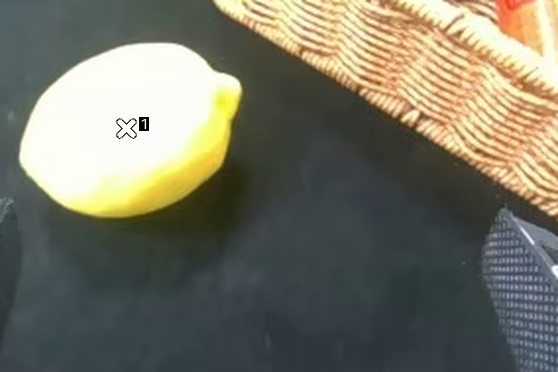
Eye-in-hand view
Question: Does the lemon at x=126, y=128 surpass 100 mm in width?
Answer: no

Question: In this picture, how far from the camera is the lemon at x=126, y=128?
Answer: approximately 239 mm

